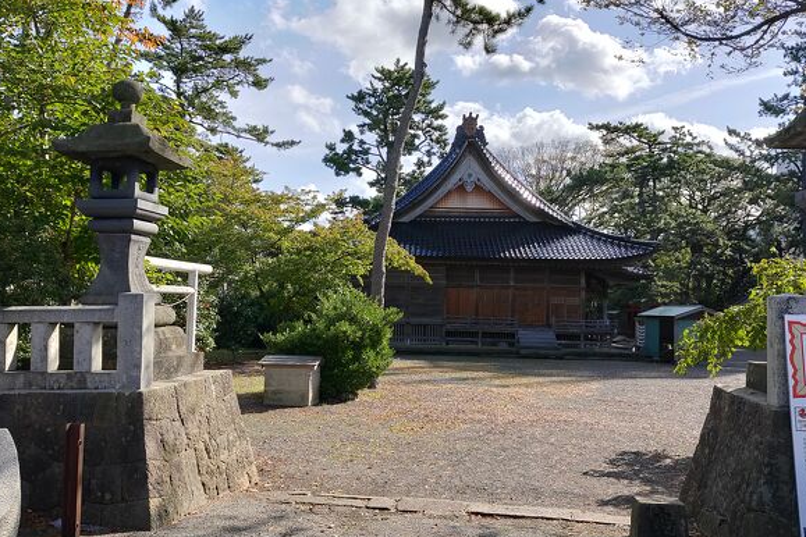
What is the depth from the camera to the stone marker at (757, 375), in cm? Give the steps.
Edge pixels: (756, 360), (756, 391)
Actual size parallel to the image plane ~ 22.4 cm
Size in the image = 391 - 360 = 31 px
Focal length ~ 640 px
Distance = focal length * actual size / size in the image = 640 * 22.4 / 31 = 462.5 cm
